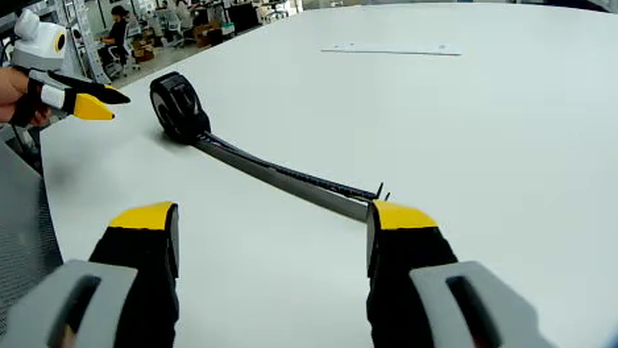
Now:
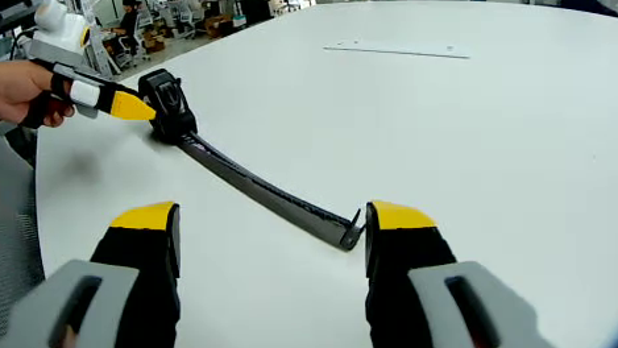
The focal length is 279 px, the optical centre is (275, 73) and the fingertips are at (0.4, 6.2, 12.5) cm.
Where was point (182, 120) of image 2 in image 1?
[197, 120]
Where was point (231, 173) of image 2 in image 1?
[252, 166]
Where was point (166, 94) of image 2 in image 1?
[182, 96]
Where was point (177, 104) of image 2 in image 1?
[192, 105]
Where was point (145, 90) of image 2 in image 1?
[159, 92]
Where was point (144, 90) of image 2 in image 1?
[157, 92]
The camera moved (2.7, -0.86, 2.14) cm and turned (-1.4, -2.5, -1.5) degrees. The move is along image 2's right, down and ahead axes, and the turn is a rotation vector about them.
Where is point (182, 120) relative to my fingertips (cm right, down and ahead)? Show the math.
In image 1: (197, 120)
Lens distortion: too large to triangulate
Depth by eye ≈ 31.7 cm
Right of the camera ≈ -11.1 cm
Down from the camera ≈ 5.7 cm
From the fingertips = (right, down, depth) - fingertips = (-11.1, 5.7, 31.7) - (0.4, 6.2, 12.5) = (-11.5, -0.5, 19.2) cm
Between the fingers? no
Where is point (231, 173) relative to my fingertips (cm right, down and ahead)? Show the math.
In image 1: (252, 166)
Lens distortion: small
With the camera's turn undone = (252, 166) rotated by (1.4, 2.5, 1.5) degrees = (262, 158)
Disparity in x = 262 - 231 = 31 px
Pixels from centre = 262 - 275 = -13 px
Depth = (focal length × move right - pixels from centre × move ahead) / disparity = (279 × 2.7 - (-13) × 2.14) / 31 = (753.3 - (-27.82)) / 31 = 781.12 / 31 = 25.2 cm
Right of the camera ≈ -4.2 cm
Down from the camera ≈ 9.6 cm
From the fingertips = (right, down, depth) - fingertips = (-4.2, 9.6, 25.2) - (0.4, 6.2, 12.5) = (-4.6, 3.4, 12.7) cm
Between the fingers? no
